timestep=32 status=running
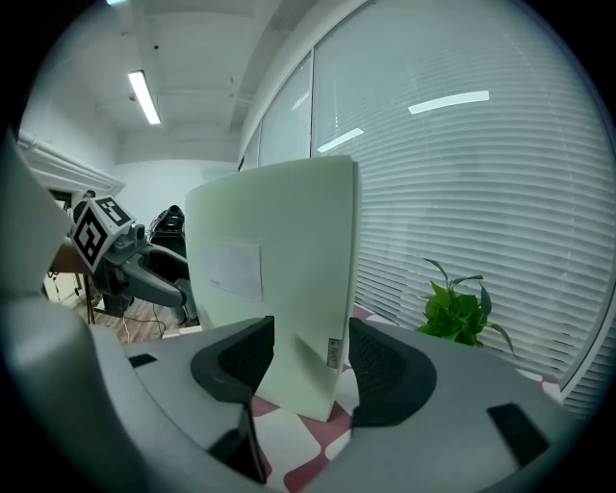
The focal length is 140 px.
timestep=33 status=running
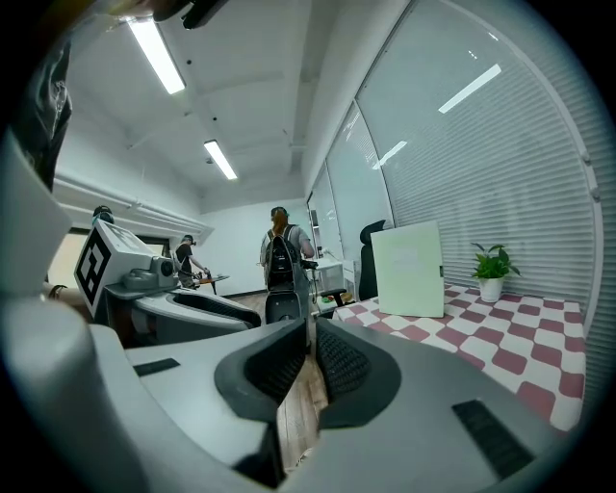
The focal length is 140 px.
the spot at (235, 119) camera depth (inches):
76.0
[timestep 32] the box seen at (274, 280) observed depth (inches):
4.6
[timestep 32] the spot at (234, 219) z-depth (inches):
4.8
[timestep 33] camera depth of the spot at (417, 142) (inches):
25.2
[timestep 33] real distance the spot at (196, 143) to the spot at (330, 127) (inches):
99.6
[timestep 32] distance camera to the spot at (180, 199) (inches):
96.5
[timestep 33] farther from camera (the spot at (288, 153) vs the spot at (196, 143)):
spot at (288, 153)
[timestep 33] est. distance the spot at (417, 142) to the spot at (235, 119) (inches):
112.3
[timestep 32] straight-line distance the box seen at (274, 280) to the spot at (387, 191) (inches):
17.8
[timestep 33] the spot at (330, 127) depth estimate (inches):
63.8
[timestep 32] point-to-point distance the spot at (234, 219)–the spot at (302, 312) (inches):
4.0
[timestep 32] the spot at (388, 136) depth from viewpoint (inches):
14.8
